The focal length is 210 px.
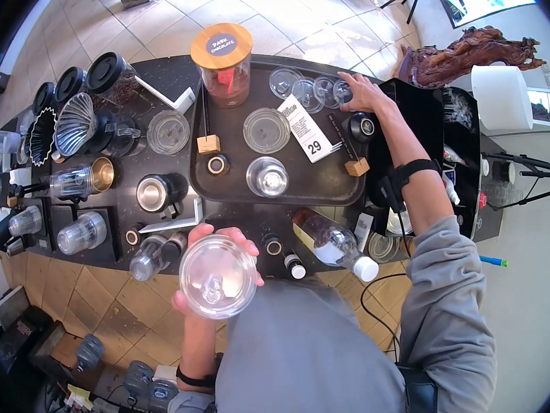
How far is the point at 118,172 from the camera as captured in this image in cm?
44.4

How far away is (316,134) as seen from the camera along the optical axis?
0.453 meters

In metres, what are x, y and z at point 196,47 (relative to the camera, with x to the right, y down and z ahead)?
(-0.126, -0.250, 0.248)

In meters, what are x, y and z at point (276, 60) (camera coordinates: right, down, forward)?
(-0.001, -0.388, 0.470)

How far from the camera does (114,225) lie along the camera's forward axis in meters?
0.460

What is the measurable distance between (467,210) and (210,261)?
0.737m

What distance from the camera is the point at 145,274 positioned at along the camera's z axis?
1.229 ft

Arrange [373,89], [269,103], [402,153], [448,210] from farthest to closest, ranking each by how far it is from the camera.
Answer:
[269,103] > [373,89] > [402,153] > [448,210]

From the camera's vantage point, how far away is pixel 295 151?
1.675 feet

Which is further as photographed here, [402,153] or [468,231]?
[468,231]

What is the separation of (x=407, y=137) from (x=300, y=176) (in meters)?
0.289

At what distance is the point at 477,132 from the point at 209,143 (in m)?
0.706

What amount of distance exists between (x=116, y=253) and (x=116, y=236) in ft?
0.167

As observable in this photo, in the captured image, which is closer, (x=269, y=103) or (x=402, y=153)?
(x=402, y=153)

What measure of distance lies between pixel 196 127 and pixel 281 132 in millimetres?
206

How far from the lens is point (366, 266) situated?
0.853ft

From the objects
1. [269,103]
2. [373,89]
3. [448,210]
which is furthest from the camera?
[269,103]

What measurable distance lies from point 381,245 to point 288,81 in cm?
56.9

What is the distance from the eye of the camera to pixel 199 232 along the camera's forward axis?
23.2 centimetres

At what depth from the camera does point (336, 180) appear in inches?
21.70

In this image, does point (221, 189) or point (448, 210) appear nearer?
point (448, 210)

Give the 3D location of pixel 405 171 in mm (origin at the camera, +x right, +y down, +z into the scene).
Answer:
(209, -57, 290)

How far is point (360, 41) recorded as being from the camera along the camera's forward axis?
4.190 ft
